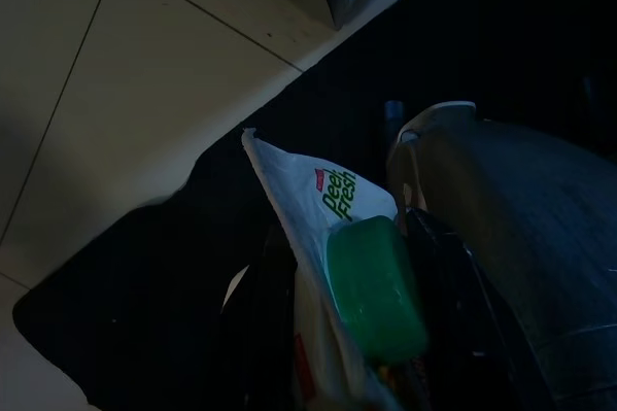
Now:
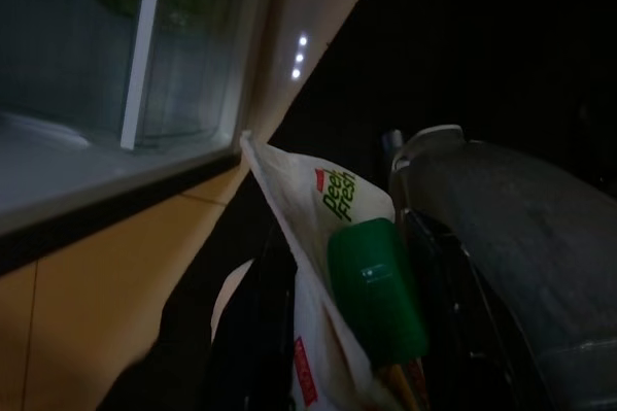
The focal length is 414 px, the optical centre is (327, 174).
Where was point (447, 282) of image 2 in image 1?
on the gripper
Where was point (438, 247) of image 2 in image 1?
on the gripper
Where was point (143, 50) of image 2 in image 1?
out of view
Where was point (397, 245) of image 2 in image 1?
on the gripper
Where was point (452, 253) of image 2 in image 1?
on the gripper
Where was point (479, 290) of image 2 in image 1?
on the gripper
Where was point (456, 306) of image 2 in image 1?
on the gripper
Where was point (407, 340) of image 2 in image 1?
on the gripper
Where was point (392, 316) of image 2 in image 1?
on the gripper
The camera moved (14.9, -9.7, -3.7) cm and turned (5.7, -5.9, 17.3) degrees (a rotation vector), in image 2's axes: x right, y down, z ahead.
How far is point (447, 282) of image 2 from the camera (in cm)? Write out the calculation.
Match in image 1: it moves with the camera, so can't triangulate
Estimated depth ≈ 7.5 cm
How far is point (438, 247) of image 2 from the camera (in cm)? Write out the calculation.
Match in image 1: it moves with the camera, so can't triangulate
Estimated depth ≈ 8.2 cm
